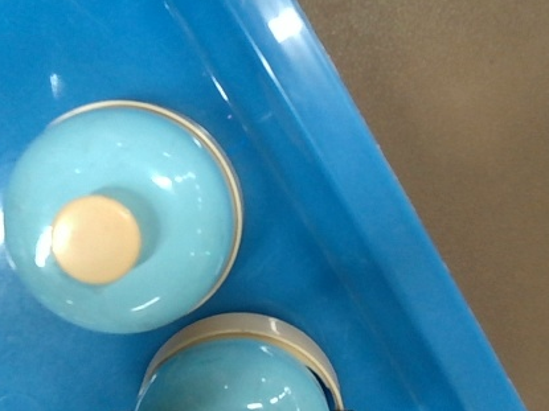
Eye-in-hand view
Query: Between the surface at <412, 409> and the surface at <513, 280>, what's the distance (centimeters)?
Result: 5.3 centimeters
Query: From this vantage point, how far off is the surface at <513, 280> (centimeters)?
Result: 16.4 centimeters
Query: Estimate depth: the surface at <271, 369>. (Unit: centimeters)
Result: 13.0 centimeters
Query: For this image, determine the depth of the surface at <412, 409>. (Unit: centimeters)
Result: 16.4 centimeters
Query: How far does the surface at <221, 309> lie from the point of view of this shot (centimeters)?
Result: 15.8 centimeters
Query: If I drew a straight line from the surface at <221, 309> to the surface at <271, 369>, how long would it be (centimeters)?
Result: 3.3 centimeters
